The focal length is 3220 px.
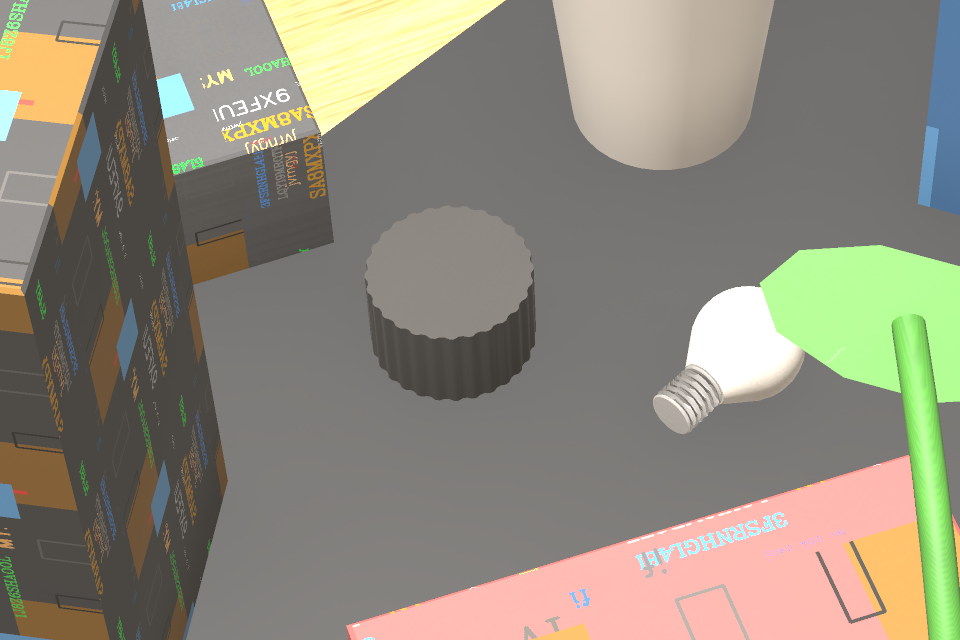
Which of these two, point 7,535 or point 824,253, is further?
point 7,535

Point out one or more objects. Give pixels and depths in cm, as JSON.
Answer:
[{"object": "cap", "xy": [451, 302], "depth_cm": 75.9}]

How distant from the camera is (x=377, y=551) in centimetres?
74.8

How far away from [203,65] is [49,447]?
196mm

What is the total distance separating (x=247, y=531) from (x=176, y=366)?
0.072 meters

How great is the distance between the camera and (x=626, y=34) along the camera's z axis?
0.767m

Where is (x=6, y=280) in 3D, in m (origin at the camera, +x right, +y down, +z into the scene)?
(-0.084, -0.007, 0.569)

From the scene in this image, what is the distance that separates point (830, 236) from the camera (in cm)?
79.9

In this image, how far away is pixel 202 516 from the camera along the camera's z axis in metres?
0.737

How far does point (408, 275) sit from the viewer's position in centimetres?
76.5

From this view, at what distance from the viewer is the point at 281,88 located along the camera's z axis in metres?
0.776

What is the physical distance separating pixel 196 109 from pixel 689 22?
120 millimetres

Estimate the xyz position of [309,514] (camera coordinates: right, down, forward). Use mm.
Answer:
(-40, 46, 755)

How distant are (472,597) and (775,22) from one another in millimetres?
353

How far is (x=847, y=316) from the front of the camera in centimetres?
37.7

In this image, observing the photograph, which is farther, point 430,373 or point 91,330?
point 430,373

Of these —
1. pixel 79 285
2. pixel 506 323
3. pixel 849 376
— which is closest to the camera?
pixel 849 376

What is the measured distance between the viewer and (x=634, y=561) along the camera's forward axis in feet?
1.715
